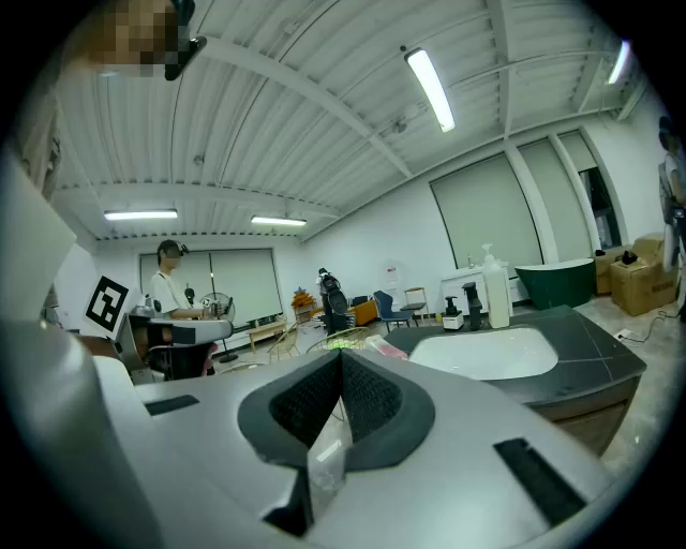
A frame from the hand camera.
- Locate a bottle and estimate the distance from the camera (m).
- (387, 344), 0.55 metres
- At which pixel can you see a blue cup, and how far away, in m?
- I can't answer that: there isn't a blue cup in the photo.
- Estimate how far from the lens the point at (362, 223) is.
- 3.80 metres
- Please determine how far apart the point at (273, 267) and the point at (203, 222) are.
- 2.30 metres
